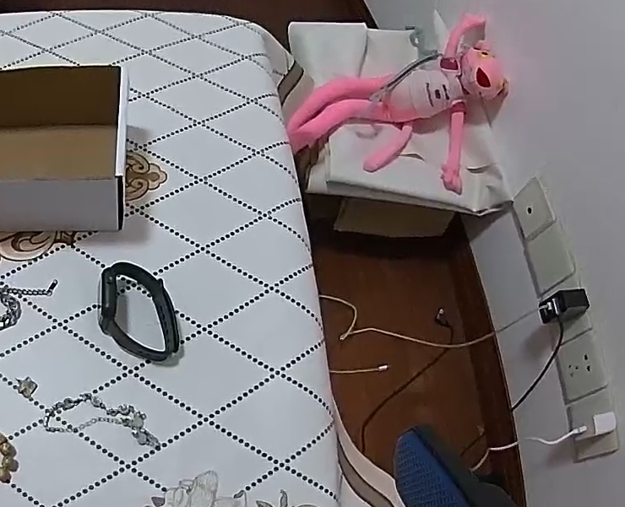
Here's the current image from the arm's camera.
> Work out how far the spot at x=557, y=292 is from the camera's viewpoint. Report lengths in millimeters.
Roughly 684 mm
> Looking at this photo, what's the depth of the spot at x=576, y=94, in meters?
Roughly 0.691 m
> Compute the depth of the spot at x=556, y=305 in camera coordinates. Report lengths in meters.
Roughly 0.674 m
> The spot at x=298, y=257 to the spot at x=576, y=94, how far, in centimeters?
Roughly 55.5 cm
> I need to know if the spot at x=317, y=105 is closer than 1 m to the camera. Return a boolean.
True
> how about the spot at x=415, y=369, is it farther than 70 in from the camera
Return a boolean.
False
